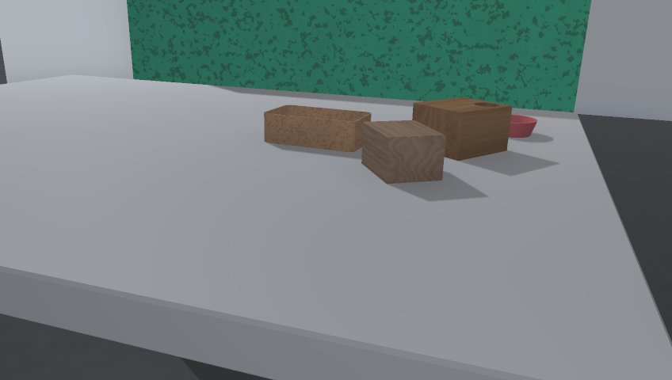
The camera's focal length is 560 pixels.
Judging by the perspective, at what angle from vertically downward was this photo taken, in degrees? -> 72 degrees
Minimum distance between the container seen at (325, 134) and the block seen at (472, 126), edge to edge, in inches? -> 1.8 in
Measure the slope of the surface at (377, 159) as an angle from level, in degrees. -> 90 degrees
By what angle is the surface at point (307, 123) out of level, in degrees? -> 90 degrees
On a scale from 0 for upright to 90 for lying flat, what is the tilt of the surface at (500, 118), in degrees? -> 0 degrees
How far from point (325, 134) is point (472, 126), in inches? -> 5.5 in
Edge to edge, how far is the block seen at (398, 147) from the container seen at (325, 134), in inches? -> 1.6 in
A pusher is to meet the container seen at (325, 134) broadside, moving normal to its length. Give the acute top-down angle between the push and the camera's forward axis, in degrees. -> 21 degrees
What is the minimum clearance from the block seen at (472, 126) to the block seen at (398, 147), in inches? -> 1.4 in
